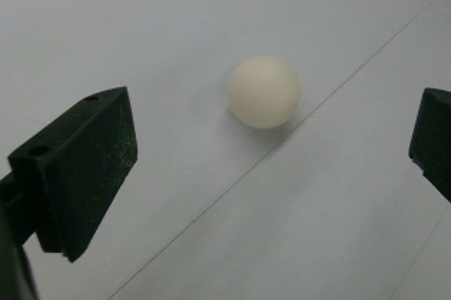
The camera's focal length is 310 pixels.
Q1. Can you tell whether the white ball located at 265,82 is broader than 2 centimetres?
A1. Yes

